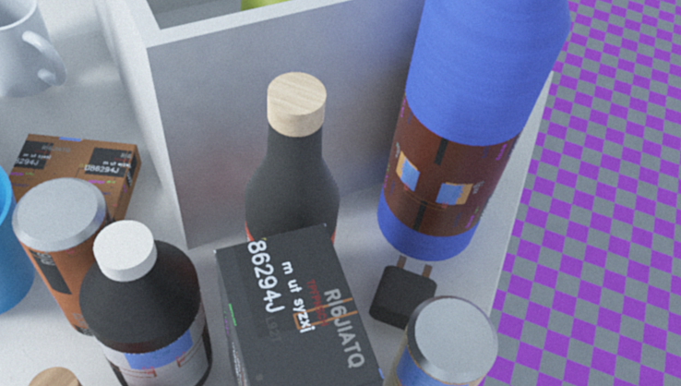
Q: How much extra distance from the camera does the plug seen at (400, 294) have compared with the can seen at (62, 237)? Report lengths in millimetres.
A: About 119mm.
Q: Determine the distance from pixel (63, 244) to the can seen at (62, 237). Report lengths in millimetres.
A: Around 4mm, point to point.
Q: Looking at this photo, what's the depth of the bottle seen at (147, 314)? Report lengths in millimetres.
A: About 363mm from the camera.
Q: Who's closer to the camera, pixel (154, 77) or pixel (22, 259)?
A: It's pixel (154, 77).
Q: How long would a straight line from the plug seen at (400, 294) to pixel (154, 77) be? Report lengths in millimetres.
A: I get 246mm.
